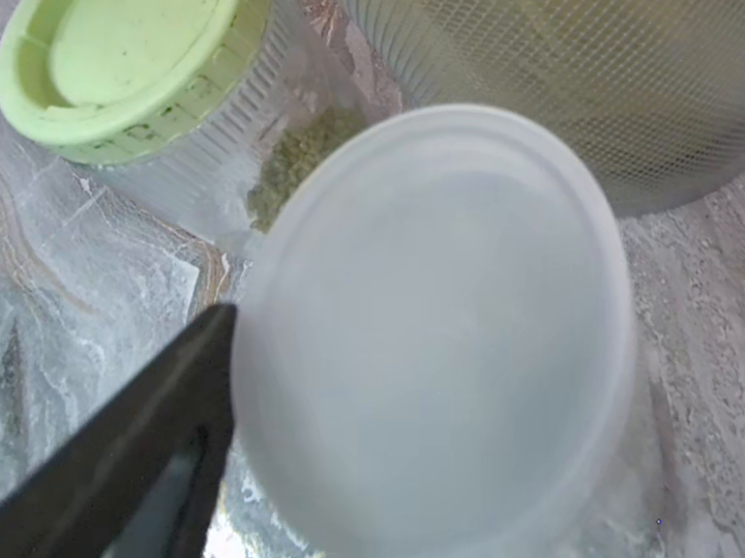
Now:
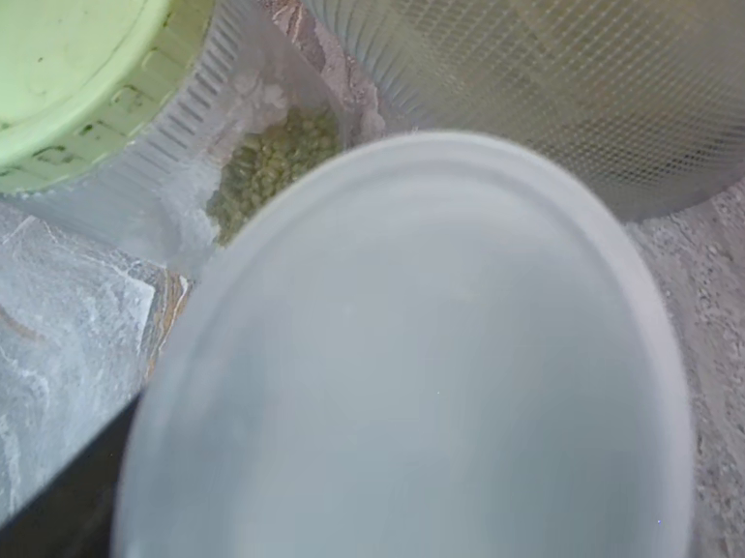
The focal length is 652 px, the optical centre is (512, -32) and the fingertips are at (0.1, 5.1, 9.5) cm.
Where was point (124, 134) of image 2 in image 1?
[195, 117]
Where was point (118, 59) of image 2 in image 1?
[193, 53]
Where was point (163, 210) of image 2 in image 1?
[214, 193]
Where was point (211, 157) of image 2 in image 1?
[254, 151]
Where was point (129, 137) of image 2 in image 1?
[198, 120]
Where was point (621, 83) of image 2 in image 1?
[617, 84]
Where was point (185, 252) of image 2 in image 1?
[230, 233]
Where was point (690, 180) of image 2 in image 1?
[685, 180]
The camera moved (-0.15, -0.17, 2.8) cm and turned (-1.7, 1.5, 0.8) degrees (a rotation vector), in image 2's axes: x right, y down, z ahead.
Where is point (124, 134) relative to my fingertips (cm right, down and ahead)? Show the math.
Same point in image 1: (195, 117)
Lens distortion: small
Corrected for the turn = (195, 117) rotated by (1.7, -1.5, -0.8) degrees = (178, 103)
Parallax in x = 178 - 124 = 54 px
Pixels from centre = 178 - 512 = -334 px
Depth = (focal length * move right - pixels from centre * move ahead) / parallax = (652 * (-0.15) - (-334) * 2.8) / 54 = (-97.8 - (-935.2)) / 54 = 837.4 / 54 = 15.5 cm
Right of the camera: about -9.3 cm
Down from the camera: about 3.7 cm
Offset = (right, down, depth) - fingertips = (-9.3, 3.7, 15.5) - (0.1, 5.1, 9.5) = (-9.4, -1.4, 6.0) cm
Between the fingers? no
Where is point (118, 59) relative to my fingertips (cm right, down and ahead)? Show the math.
Same point in image 1: (193, 53)
Lens distortion: small
Corrected for the turn = (193, 53) rotated by (1.7, -1.5, -0.8) degrees = (174, 39)
Parallax in x = 174 - 118 = 56 px
Pixels from centre = 174 - 512 = -338 px
Depth = (focal length * move right - pixels from centre * move ahead) / parallax = (652 * (-0.15) - (-338) * 2.8) / 56 = (-97.8 - (-946.4)) / 56 = 848.6 / 56 = 15.2 cm
Right of the camera = (x - centre x) * depth / focal length = (118 - 512) * 15.2 / 652 = -9.2 cm
Down from the camera = (y - centre y) * depth / focal length = (59 - (-32)) * 15.2 / 652 = 2.1 cm
Offset = (right, down, depth) - fingertips = (-9.2, 2.1, 15.2) - (0.1, 5.1, 9.5) = (-9.3, -3.0, 5.7) cm
Between the fingers? no
